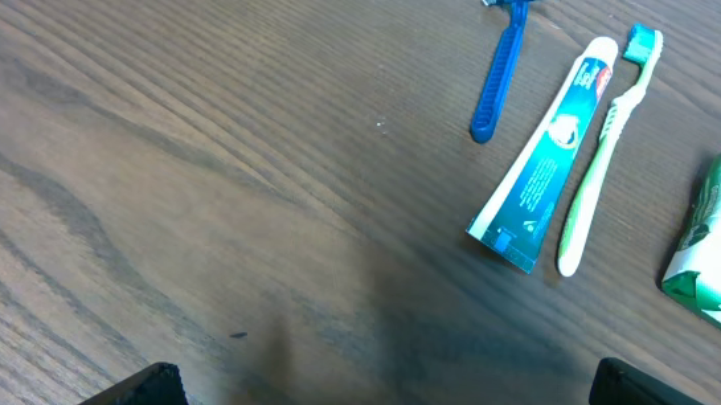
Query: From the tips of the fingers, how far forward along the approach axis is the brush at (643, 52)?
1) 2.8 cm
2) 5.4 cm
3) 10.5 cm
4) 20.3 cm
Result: 4
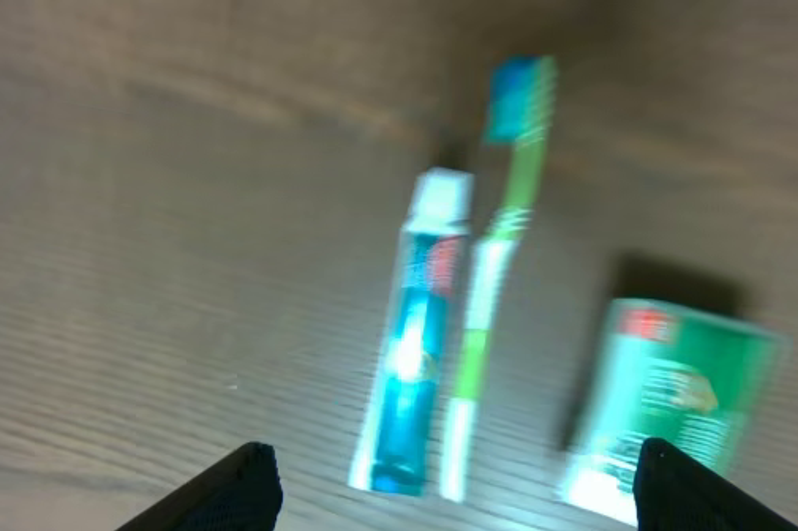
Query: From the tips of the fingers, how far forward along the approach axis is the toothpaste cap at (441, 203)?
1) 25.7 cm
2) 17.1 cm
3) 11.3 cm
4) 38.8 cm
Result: 3
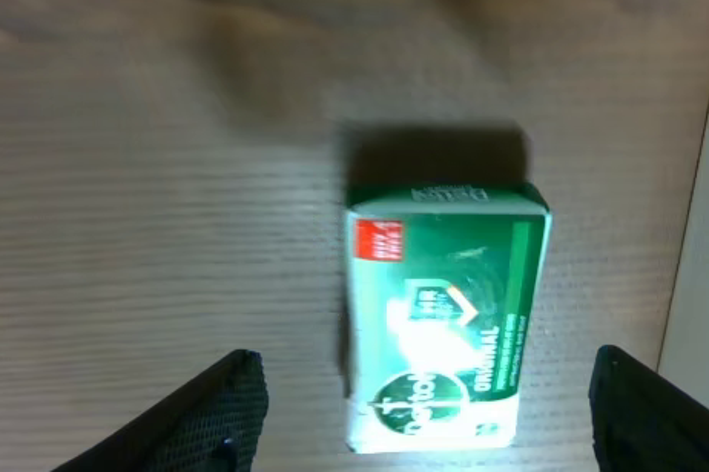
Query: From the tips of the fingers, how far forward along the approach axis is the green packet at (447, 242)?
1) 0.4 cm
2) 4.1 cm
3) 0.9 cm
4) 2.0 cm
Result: 2
